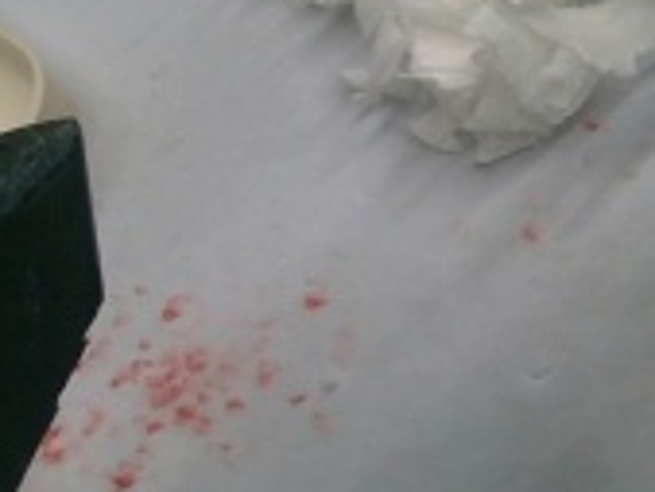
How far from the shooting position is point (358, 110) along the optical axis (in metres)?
0.199

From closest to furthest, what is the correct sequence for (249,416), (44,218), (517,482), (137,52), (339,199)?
(44,218), (517,482), (249,416), (339,199), (137,52)

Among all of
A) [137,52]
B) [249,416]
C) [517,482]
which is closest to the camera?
[517,482]

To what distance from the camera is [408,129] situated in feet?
0.622

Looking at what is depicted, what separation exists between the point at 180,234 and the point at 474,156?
0.069 meters

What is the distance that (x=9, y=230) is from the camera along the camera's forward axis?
0.286 feet

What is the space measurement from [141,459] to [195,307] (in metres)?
0.033

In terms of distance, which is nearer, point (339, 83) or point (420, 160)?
point (420, 160)

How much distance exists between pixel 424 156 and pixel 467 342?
0.047m

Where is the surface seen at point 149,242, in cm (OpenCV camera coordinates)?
(-4.1, -0.1, 19.7)

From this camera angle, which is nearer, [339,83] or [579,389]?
[579,389]

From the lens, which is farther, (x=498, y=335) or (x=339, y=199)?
(x=339, y=199)

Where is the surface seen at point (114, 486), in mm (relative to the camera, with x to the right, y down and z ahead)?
(-41, 46, 166)

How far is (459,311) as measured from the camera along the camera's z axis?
0.532 feet

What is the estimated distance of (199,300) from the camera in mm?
183

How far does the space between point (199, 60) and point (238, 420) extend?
105 millimetres

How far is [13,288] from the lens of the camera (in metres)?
0.088

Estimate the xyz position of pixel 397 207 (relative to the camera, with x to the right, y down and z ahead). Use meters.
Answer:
(0.015, -0.008, 0.180)

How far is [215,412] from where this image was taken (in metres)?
0.167

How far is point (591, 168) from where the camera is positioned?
0.170 metres

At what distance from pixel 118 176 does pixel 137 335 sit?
0.156 feet

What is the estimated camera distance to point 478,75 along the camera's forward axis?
6.87 inches

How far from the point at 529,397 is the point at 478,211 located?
0.042 meters
